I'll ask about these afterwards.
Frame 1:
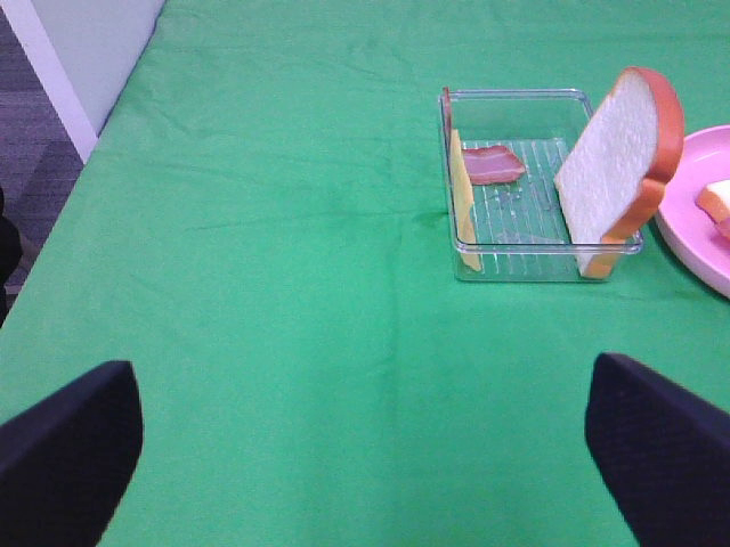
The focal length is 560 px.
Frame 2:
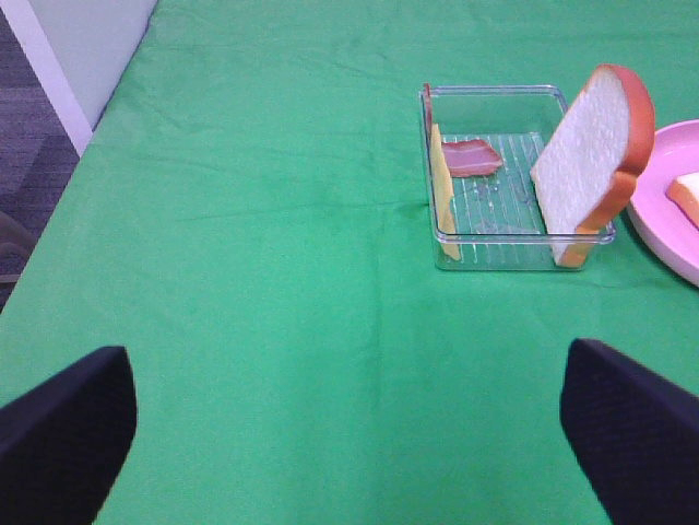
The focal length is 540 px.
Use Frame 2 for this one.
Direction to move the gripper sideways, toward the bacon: right.
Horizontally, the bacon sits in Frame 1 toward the right.
